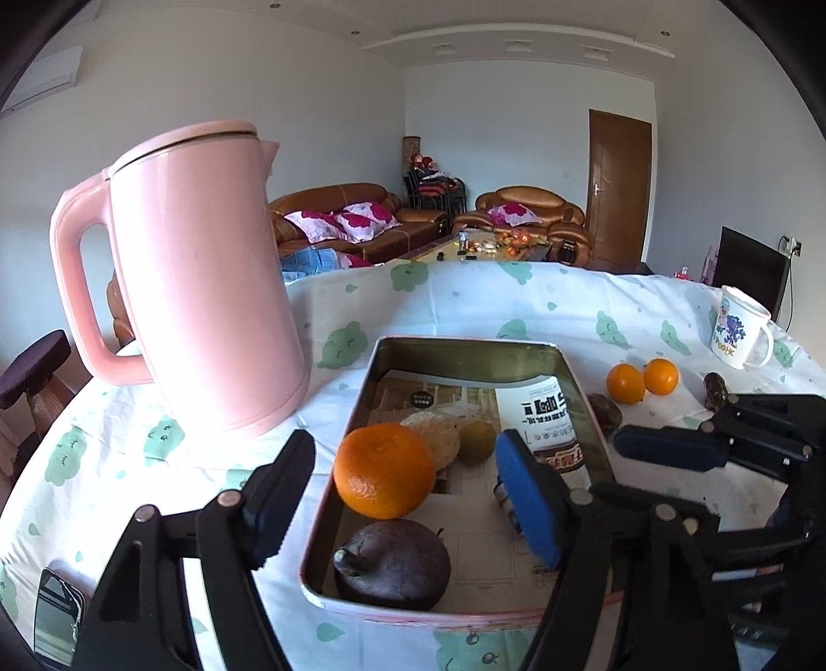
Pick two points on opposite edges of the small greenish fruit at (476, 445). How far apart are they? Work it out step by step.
Actual span ≈ 3.0 cm
Endpoints: (476, 465), (478, 419)
Span in the image = √((478 - 476)² + (465 - 419)²) = 46 px
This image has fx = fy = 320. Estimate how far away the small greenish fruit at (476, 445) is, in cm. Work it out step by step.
Depth = focal length × actual span / span in the image = 320 × 3.0 / 46 = 20.9 cm
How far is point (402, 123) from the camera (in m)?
3.675
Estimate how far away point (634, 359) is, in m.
0.291
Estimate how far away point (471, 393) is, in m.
0.259
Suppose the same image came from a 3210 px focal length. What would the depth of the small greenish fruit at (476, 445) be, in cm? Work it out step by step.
Depth = focal length × actual span / span in the image = 3210 × 3.0 / 46 = 209.3 cm
